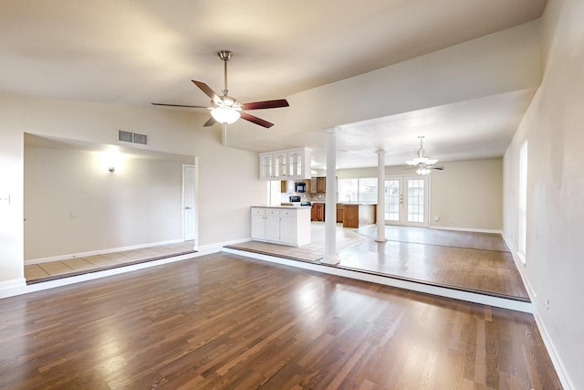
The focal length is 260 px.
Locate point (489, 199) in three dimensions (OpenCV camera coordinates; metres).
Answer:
(6.32, 0.15, 8.28)

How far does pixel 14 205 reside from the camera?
353 centimetres

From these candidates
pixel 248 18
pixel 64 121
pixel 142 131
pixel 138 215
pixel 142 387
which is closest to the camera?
pixel 142 387

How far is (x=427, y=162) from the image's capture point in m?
6.14

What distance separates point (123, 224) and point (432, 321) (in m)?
6.07

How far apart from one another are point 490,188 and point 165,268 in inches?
374

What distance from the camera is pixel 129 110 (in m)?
4.70

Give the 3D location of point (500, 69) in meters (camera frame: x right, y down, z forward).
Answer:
(2.31, -1.39, 2.87)

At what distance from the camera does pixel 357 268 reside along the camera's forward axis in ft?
14.3

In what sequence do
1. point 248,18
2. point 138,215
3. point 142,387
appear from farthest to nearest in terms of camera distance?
point 138,215, point 248,18, point 142,387

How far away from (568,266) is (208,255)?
565cm

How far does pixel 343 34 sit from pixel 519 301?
12.0 feet

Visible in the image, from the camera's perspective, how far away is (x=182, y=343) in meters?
2.43

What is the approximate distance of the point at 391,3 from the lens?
2207 millimetres

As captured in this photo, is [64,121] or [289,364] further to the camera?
[64,121]

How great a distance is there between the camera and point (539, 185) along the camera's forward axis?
9.10 ft

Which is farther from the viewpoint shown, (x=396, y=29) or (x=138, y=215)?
(x=138, y=215)

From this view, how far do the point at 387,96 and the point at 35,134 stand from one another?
5064 mm

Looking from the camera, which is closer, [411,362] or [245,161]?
[411,362]

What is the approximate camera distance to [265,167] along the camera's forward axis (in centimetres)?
698

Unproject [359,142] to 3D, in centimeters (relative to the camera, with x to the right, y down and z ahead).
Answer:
(149, -114, 566)

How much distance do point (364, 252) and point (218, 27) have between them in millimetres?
4743

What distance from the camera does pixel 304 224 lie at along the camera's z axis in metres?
6.29
